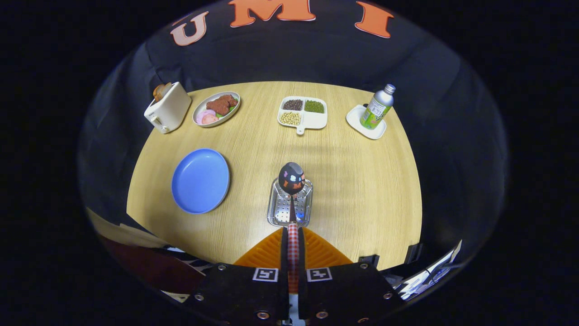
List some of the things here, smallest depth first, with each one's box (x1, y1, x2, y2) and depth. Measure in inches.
green bottle: [360, 84, 396, 130]; 11.7 in
blue plate: [171, 149, 229, 214]; 14.2 in
white divided tray: [277, 96, 327, 135]; 16.9 in
white divided tray: [346, 105, 387, 139]; 17.5 in

